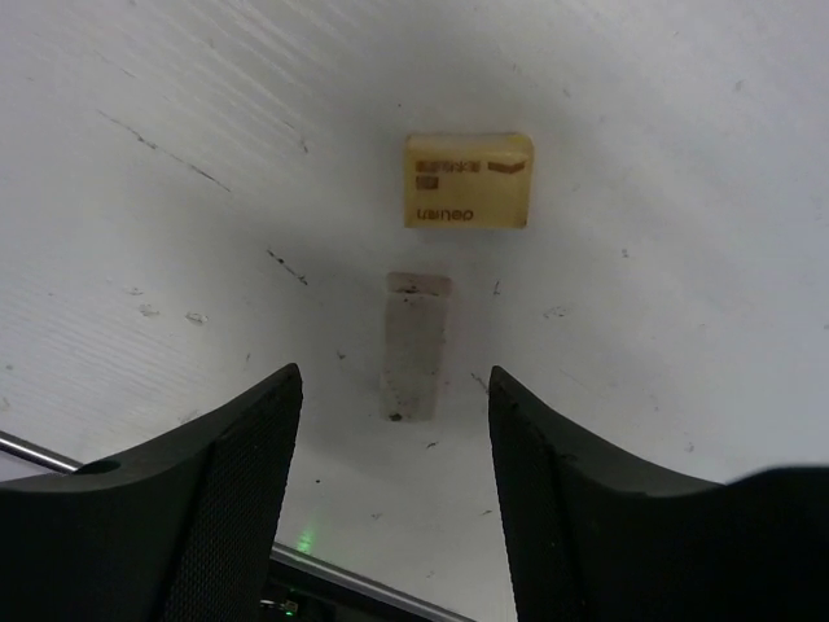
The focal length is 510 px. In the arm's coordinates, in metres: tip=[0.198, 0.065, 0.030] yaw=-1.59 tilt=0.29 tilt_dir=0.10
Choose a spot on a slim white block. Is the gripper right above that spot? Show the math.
Slim white block: at (419, 344)
Going straight down, the gripper lands at: (397, 344)
Offset right in the image ≈ 0.007 m
Offset up in the image ≈ 0.001 m
Image right, in the arm's axes = (cos(yaw), sin(yaw)) = (cos(-1.59), sin(-1.59)) = (-0.019, -1.000)
Image up, in the arm's axes = (-sin(yaw), cos(yaw)) = (1.000, -0.019)
Move = offset right * image right + offset up * image up = 0.007 * (-0.019, -1.000) + 0.001 * (1.000, -0.019) = (0.001, -0.007) m
Target = tip + move = (0.198, 0.065) + (0.001, -0.007) = (0.199, 0.058) m
Distance to move = sqrt(0.001^2 + (-0.007)^2) = 0.007 m
Lined up (within 0.02 m)? 0.007 < 0.02, so yes
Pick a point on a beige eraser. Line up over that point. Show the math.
Beige eraser: at (468, 180)
Going straight down, the gripper lands at: (397, 344)
Offset right in the image ≈ 0.019 m
Offset up in the image ≈ 0.055 m
Image right, in the arm's axes = (cos(yaw), sin(yaw)) = (cos(-1.59), sin(-1.59)) = (-0.019, -1.000)
Image up, in the arm's axes = (-sin(yaw), cos(yaw)) = (1.000, -0.019)
Move = offset right * image right + offset up * image up = 0.019 * (-0.019, -1.000) + 0.055 * (1.000, -0.019) = (0.055, -0.020) m
Target = tip + move = (0.198, 0.065) + (0.055, -0.020) = (0.253, 0.045) m
Distance to move = sqrt(0.055^2 + (-0.020)^2) = 0.059 m
Lined up before the move (within 0.02 m)? 0.059 >= 0.02, so no
